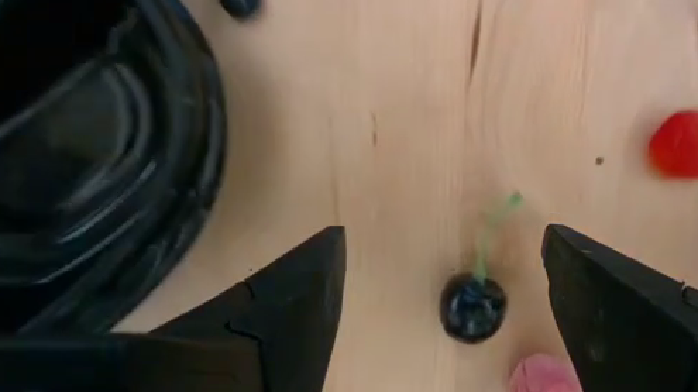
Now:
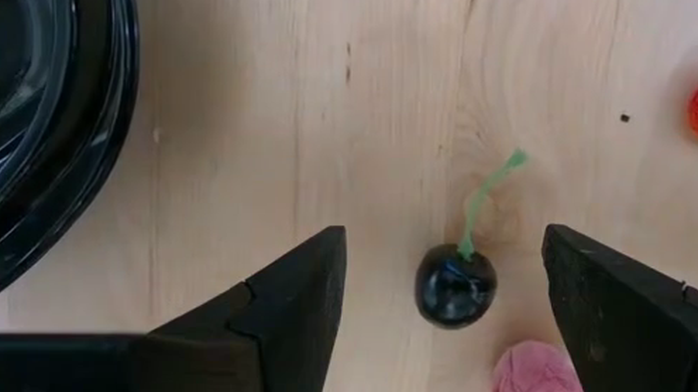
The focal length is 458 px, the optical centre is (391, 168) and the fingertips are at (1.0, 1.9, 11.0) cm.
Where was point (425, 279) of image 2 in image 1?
[448, 302]
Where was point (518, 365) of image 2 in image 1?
[530, 372]
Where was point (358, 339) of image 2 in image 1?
[394, 355]
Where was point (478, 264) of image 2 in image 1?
[491, 286]
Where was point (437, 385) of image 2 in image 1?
out of view
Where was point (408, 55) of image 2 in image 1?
[421, 120]
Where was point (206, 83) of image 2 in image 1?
[258, 150]
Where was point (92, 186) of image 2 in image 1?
[180, 245]
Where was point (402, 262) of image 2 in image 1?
[428, 290]
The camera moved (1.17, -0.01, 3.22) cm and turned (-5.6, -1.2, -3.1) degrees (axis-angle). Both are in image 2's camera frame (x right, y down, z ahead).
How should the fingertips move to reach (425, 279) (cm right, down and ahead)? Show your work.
Same point in image 1: (448, 302)
Lens distortion: small
With the camera's turn undone = (448, 302) rotated by (5.6, 1.2, 3.1) degrees = (450, 258)
Shift in x = 450 - 425 = 25 px
Pixels from centre = 450 - 391 = 59 px
Depth = (focal length · move right - pixels from centre · move ahead) / shift = (458 · 1.17 - 59 · 3.22) / 25 = (535.86 - 189.98) / 25 = 345.88 / 25 = 13.8 cm
Right of the camera = (x - centre x) · depth / focal length = (425 - 391) · 13.8 / 458 = 1.0 cm
Down from the camera = (y - centre y) · depth / focal length = (279 - 168) · 13.8 / 458 = 3.3 cm
Offset = (right, down, depth) - fingertips = (1.0, 3.3, 13.8) - (1.0, 1.9, 11.0) = (0.0, 1.4, 2.8) cm
Between the fingers? no
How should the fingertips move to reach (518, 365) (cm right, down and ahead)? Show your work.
Same point in image 1: (530, 372)
Lens distortion: small
With the camera's turn undone = (530, 372) rotated by (5.6, 1.2, 3.1) degrees = (525, 329)
Shift in y = 329 - 365 = -36 px
Pixels from centre = 329 - 168 = 161 px
Depth = (focal length · move down - pixels from centre · move ahead) / shift = (458 · (-0.01) - 161 · 3.22) / (-36) = (-4.58 - 518.42) / (-36) = -523 / (-36) = 14.5 cm
Right of the camera = (x - centre x) · depth / focal length = (518 - 391) · 14.5 / 458 = 4.0 cm
Down from the camera = (y - centre y) · depth / focal length = (365 - 168) · 14.5 / 458 = 6.2 cm
Offset = (right, down, depth) - fingertips = (4.0, 6.2, 14.5) - (1.0, 1.9, 11.0) = (3.0, 4.3, 3.5) cm
Between the fingers? no
